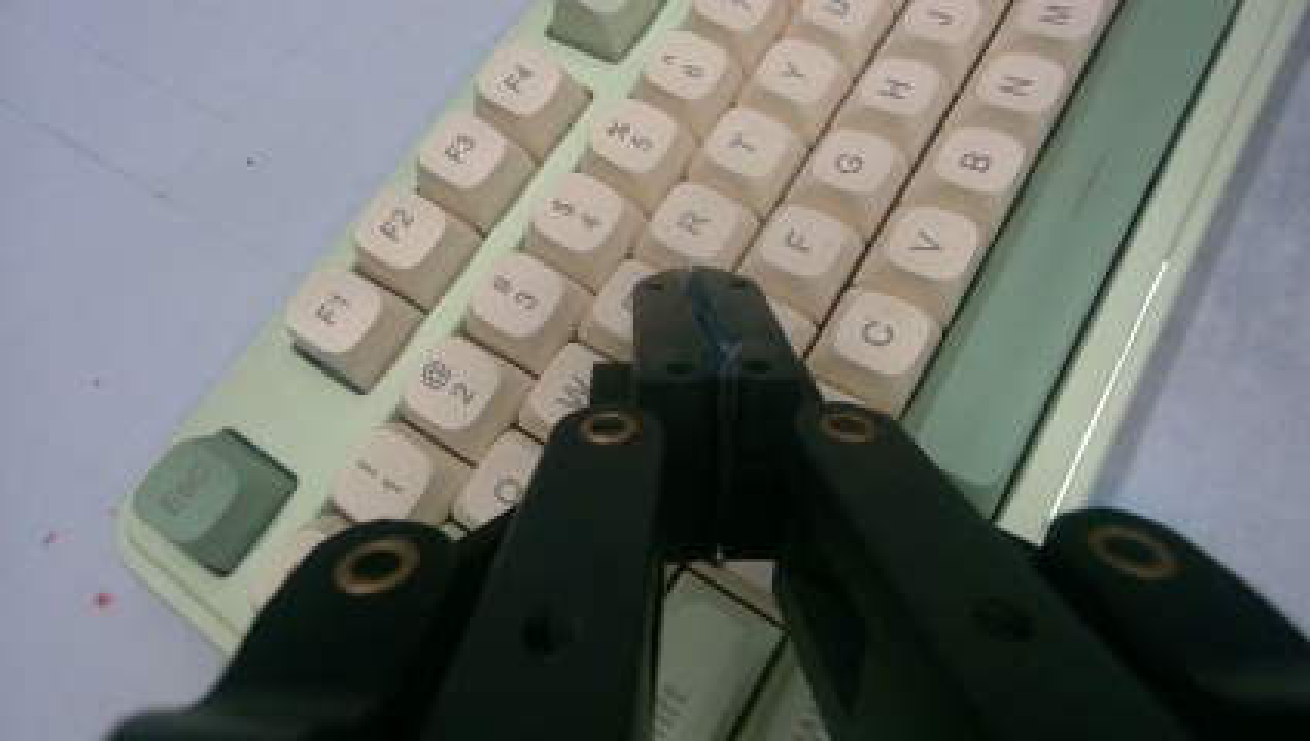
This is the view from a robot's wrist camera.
Estimate how far from the lens the green Esc key is. I need it in cm.
Answer: 10.9
Quick check: width of the green Esc key (cm)?
Answer: 1.9
For this image, determine the depth of the long green spacebar. I need it in cm.
Answer: 10.6
How far does the camera sit from the keyboard (cm)?
Answer: 11.8
